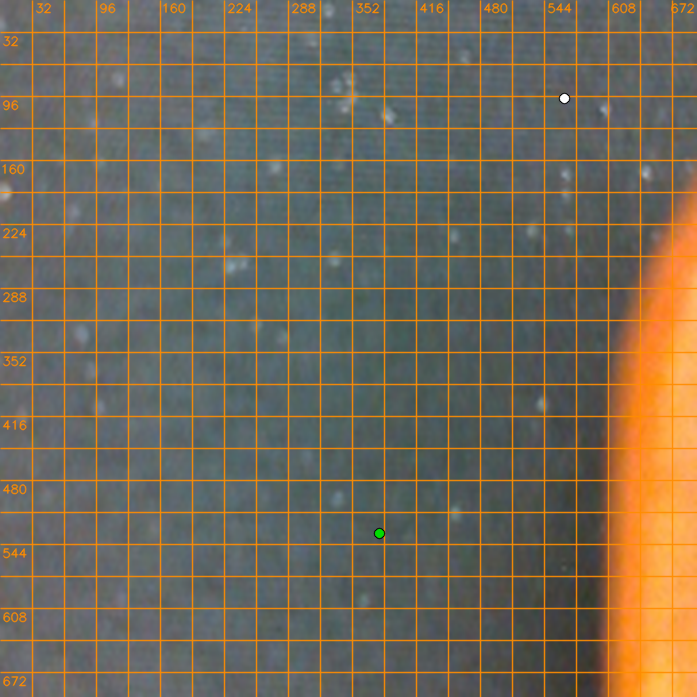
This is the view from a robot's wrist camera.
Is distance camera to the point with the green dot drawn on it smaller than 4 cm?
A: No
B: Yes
A
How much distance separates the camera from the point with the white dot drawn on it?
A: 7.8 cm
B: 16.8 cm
A
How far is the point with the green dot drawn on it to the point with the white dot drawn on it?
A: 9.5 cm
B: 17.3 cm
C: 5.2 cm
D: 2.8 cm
D
